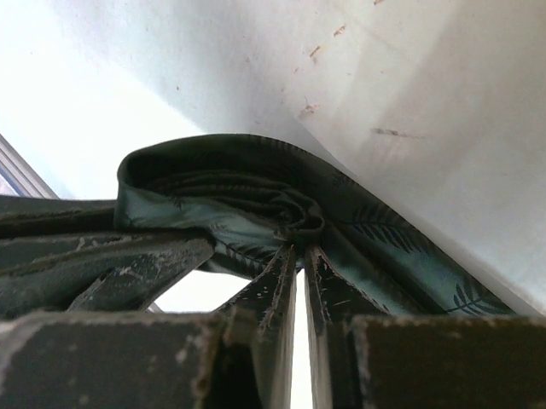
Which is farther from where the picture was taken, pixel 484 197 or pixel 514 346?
pixel 484 197

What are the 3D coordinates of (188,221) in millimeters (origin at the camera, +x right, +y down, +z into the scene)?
(-29, 6, 131)

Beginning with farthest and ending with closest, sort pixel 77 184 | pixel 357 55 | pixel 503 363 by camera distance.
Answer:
1. pixel 77 184
2. pixel 357 55
3. pixel 503 363

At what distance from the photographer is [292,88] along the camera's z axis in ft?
0.428

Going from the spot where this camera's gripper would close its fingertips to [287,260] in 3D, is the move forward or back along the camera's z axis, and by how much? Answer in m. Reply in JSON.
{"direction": "back", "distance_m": 0.032}

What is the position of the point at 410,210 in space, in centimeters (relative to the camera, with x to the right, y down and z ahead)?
(4.6, 0.2, 11.9)

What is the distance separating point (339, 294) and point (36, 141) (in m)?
0.349

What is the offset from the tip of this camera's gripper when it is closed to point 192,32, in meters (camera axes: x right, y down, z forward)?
(-0.043, -0.088, 0.003)

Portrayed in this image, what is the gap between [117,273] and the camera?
0.412ft

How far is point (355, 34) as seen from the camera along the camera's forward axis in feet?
0.349

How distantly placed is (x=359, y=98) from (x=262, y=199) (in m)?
0.049

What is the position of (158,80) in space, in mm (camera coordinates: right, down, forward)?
(-55, -60, 181)

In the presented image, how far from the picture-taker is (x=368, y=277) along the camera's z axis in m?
0.125

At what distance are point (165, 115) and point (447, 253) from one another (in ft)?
0.483

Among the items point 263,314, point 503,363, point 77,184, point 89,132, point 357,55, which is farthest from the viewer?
point 77,184

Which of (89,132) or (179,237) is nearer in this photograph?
(179,237)

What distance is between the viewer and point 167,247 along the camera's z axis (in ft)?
0.427

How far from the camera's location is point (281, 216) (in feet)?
0.442

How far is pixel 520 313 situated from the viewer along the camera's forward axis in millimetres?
109

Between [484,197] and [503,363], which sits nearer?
[503,363]

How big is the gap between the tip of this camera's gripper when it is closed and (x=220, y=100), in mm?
71

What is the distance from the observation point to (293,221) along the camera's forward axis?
132 mm

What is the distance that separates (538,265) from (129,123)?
0.209 metres

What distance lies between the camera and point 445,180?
0.351 ft

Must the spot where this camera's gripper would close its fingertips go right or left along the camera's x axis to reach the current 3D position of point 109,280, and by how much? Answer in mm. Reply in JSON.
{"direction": "left", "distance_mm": 65}

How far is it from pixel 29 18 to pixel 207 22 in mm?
169

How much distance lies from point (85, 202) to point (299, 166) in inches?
2.94
